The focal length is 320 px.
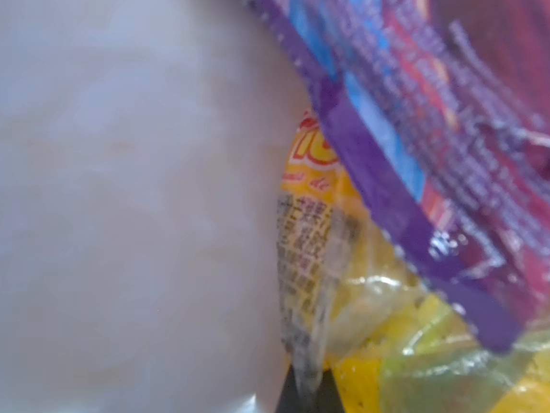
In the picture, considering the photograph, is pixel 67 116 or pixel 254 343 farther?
pixel 254 343

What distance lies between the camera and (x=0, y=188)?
82mm

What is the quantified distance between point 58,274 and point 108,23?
0.196 feet

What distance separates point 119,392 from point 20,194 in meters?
0.06

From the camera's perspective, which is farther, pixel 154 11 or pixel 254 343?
pixel 254 343

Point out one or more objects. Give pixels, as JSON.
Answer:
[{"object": "small purple packet", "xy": [530, 57]}]

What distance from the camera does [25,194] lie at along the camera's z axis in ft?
0.27

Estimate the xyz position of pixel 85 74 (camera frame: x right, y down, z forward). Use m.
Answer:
(-0.046, -0.030, 0.083)

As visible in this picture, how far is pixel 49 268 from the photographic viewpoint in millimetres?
86

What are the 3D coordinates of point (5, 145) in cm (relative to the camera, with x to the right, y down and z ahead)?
(-6.2, -1.4, 8.1)

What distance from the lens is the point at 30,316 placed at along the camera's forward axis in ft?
0.28

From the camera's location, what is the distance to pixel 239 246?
0.10m

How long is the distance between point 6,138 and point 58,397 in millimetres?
62

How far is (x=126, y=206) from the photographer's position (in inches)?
3.51

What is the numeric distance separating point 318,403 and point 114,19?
0.327 ft

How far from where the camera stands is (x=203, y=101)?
9.0 centimetres

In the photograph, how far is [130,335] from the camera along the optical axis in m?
0.09
